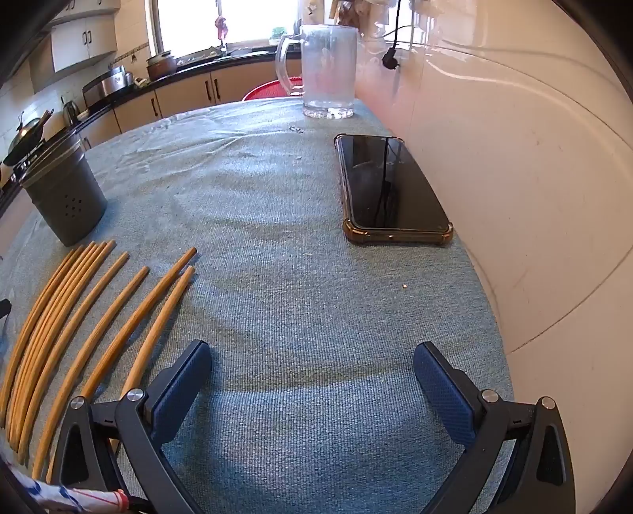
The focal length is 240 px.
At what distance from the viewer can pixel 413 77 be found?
1.054 ft

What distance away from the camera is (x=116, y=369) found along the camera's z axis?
0.103 m

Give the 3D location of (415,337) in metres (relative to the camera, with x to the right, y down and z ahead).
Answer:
(0.055, 0.035, 0.120)

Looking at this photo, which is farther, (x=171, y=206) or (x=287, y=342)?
(x=171, y=206)

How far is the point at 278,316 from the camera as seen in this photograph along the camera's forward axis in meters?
0.129

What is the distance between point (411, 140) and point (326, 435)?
19.57 inches

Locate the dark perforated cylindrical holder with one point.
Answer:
[65,194]

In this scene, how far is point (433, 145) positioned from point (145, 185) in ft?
1.395

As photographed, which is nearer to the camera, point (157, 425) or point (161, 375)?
point (157, 425)

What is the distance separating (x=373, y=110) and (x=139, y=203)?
26.14 inches

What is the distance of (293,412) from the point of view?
0.099m

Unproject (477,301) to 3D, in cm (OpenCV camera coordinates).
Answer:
(10.8, 1.8, 13.1)

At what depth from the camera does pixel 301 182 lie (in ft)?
0.661

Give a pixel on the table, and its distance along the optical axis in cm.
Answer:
(297, 257), 15.3 cm

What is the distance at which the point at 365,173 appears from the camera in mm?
195

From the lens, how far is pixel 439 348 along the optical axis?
0.377 feet

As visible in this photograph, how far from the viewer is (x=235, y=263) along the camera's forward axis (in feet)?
0.492

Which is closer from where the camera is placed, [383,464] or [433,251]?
[383,464]

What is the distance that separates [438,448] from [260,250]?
156 mm

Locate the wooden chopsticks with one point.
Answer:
(79,313)
